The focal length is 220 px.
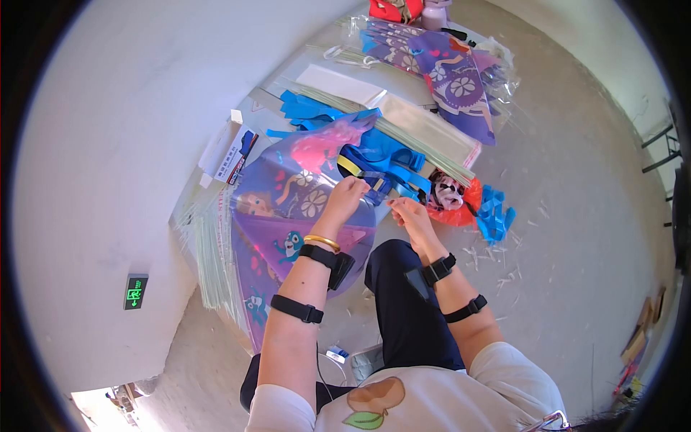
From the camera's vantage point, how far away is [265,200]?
674 millimetres

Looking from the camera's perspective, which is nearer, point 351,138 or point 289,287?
point 289,287

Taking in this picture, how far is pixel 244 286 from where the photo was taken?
671 mm

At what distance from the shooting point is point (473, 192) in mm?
850

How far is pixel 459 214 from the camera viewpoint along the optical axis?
87.4 cm

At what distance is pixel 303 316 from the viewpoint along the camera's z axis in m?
0.292

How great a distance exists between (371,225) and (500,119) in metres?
0.536

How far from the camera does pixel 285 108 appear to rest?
2.392 ft

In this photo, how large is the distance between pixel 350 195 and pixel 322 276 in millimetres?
153

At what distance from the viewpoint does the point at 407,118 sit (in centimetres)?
59.2

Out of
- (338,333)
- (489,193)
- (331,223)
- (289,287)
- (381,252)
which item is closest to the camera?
(289,287)

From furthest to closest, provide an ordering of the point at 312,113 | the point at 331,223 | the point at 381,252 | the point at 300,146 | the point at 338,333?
1. the point at 338,333
2. the point at 312,113
3. the point at 300,146
4. the point at 381,252
5. the point at 331,223

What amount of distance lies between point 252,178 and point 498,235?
3.613 feet

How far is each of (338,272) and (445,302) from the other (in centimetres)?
21.1

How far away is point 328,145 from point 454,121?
38.3 centimetres

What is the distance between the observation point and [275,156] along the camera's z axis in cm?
68.0

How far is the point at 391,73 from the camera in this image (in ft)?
2.118

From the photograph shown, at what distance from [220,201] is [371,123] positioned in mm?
624

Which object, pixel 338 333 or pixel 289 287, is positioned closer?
pixel 289 287

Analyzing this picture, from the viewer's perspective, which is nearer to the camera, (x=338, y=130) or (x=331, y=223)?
(x=331, y=223)

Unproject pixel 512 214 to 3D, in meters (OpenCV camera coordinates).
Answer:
(0.804, -0.022, 0.906)

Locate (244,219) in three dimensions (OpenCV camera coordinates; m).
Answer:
(-0.355, 0.004, 0.666)

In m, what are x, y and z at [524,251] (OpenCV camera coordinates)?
(0.872, 0.165, 0.869)
